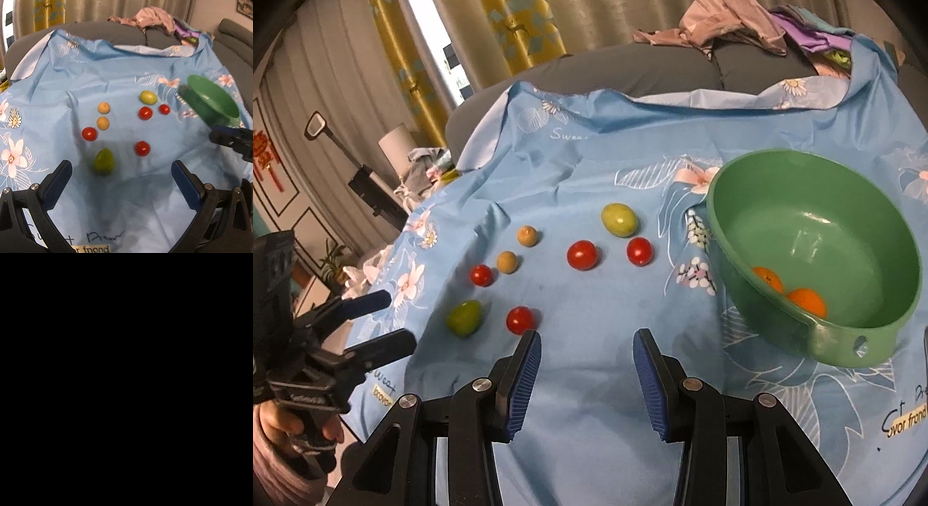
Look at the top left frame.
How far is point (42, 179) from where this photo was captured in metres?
0.154

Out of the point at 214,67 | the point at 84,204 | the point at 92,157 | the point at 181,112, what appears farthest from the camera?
the point at 214,67

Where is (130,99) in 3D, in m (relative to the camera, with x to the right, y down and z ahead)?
(0.011, -0.072, 0.314)

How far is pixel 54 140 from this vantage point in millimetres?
202

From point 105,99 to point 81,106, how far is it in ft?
0.218

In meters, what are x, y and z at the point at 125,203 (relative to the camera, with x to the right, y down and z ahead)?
(-0.001, 0.116, 0.152)

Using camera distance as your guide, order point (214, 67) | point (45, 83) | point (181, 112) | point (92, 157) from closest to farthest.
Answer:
point (92, 157)
point (181, 112)
point (45, 83)
point (214, 67)

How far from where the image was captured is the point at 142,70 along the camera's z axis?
0.447 meters

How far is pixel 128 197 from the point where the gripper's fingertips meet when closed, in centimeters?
7.9

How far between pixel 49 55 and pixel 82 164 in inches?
19.02

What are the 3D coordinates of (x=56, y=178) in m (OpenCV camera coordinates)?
(-0.052, 0.039, 0.072)

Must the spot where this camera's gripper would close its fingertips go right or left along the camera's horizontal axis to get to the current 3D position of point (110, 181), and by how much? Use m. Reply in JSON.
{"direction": "left", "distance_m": 0.021}

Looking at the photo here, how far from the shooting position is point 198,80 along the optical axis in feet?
1.136

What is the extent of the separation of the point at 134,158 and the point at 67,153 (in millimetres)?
117

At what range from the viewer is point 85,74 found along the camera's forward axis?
327mm

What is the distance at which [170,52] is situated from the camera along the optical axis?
22.22 inches

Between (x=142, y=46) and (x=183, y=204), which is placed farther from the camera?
(x=142, y=46)

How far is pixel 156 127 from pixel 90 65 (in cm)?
36.9

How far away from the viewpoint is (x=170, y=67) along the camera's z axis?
510 mm

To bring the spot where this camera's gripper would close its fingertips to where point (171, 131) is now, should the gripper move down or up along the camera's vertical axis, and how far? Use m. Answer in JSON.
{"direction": "up", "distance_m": 0.024}

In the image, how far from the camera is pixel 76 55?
0.439 m

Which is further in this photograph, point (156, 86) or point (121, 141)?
point (156, 86)

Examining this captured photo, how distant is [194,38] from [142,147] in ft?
2.674

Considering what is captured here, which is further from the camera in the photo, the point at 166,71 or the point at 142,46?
the point at 142,46

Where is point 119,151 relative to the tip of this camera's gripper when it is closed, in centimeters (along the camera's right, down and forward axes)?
(-0.8, 1.0, 8.6)

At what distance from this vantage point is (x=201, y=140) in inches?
9.05

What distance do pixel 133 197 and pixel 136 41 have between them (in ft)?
2.227
